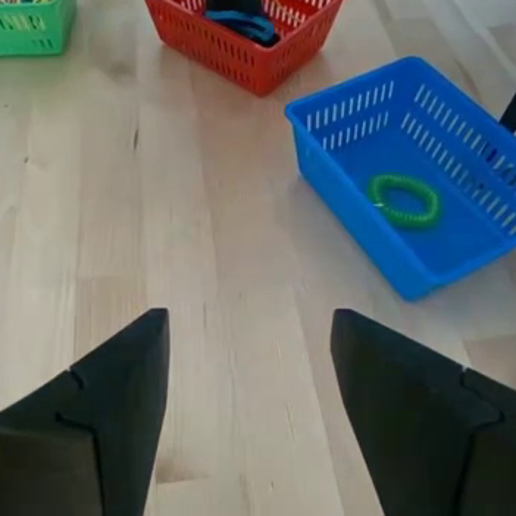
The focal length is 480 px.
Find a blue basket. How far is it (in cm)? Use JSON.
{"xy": [393, 124], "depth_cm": 36.8}
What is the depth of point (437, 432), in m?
0.066
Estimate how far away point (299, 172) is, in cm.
36.1
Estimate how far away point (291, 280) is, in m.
0.312
